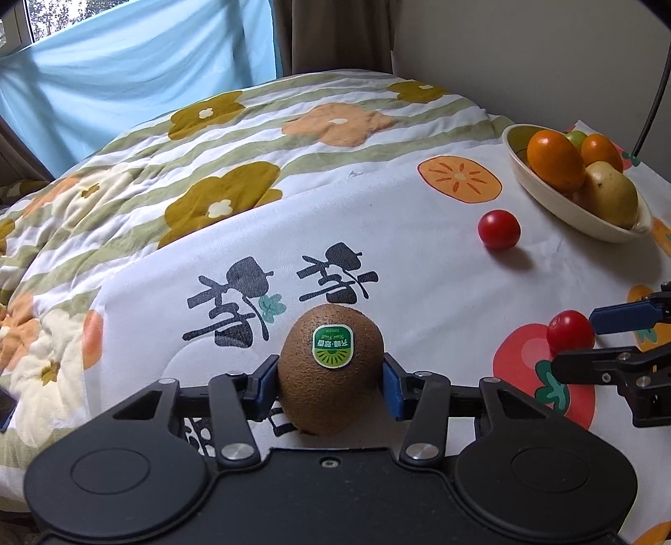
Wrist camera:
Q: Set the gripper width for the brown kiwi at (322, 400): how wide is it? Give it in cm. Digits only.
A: 4.4
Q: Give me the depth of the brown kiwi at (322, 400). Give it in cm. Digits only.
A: 12.3
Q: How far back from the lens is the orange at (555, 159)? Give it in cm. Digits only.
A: 19.2
